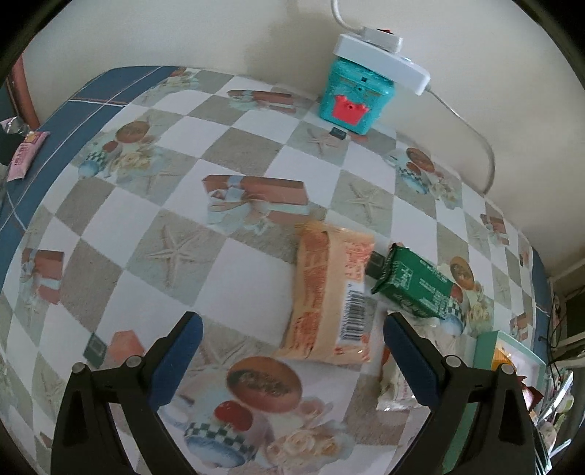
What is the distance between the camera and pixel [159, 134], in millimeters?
198 mm

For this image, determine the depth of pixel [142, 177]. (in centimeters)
17.3 cm

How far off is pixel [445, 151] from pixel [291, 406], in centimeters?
40.8 cm

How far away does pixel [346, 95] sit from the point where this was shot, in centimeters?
21.4 cm

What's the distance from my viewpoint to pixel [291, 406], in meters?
0.131 m

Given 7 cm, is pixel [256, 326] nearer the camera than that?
no

